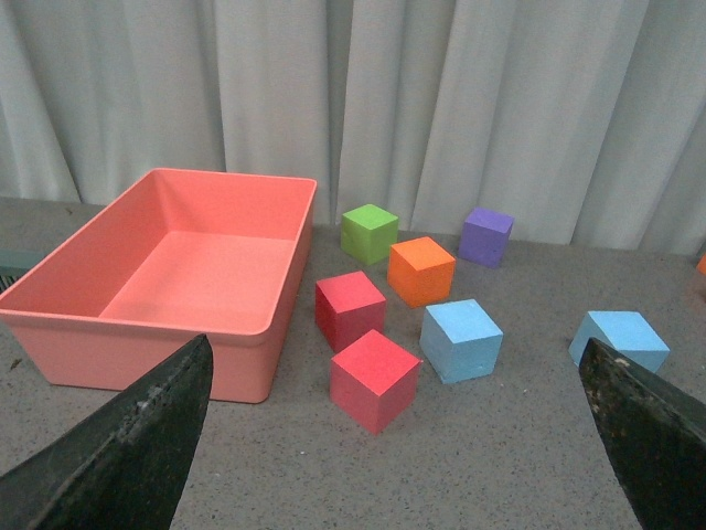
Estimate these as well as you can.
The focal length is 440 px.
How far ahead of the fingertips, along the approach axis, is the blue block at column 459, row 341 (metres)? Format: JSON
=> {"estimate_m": 0.258}
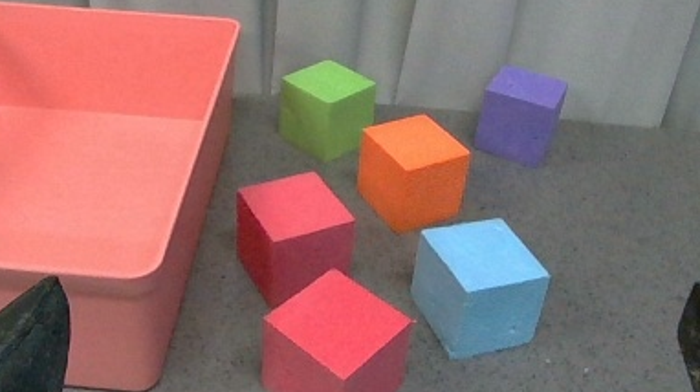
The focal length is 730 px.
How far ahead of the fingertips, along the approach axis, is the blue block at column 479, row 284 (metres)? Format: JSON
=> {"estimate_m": 0.260}
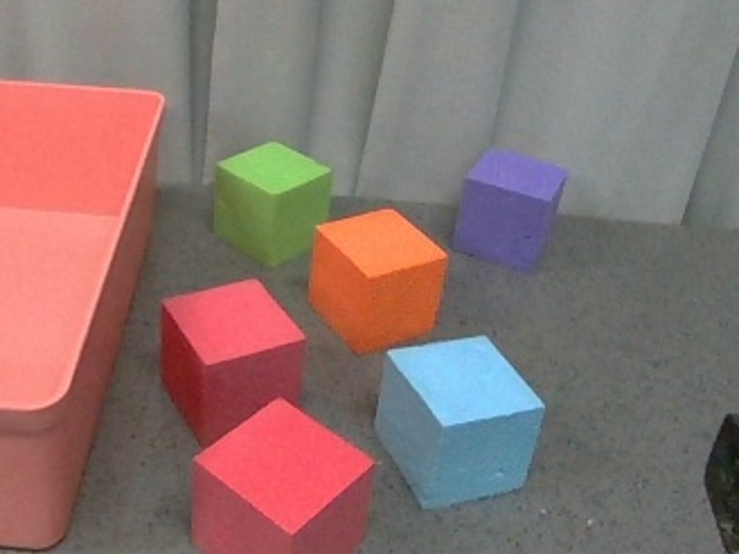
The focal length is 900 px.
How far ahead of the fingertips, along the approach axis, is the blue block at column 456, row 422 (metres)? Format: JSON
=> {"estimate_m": 0.257}
